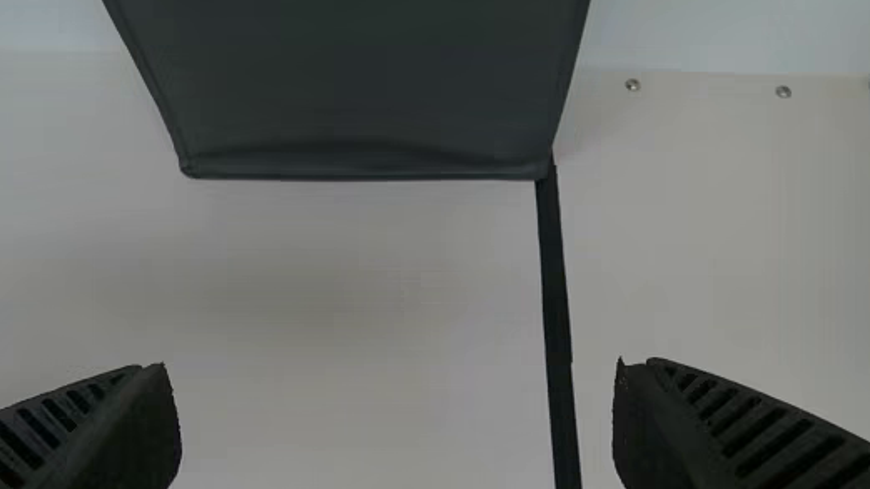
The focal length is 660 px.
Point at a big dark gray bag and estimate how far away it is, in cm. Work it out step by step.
Pixel: (294, 55)
Endpoints: (136, 58), (573, 58)
Span in pixels = 573 - 136 = 437 px
Actual span ~ 28.4 cm
Distance from the camera = focal length * actual span / span in pixels = 660 * 28.4 / 437 = 42.9 cm
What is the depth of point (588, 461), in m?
0.443
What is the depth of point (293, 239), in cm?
50.5
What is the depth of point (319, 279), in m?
0.491
